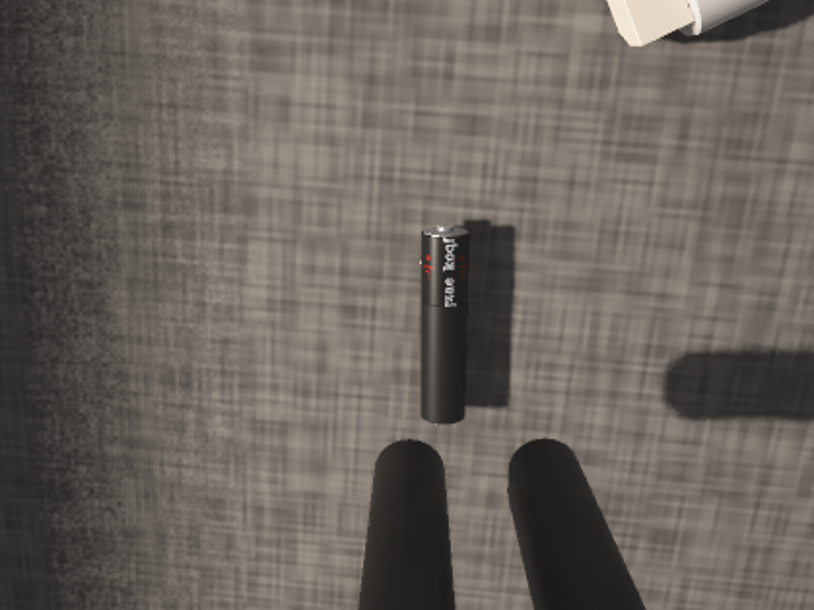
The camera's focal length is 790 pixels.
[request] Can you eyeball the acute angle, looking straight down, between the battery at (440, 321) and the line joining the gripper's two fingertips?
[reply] 89 degrees
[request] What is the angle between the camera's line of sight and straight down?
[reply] 18 degrees
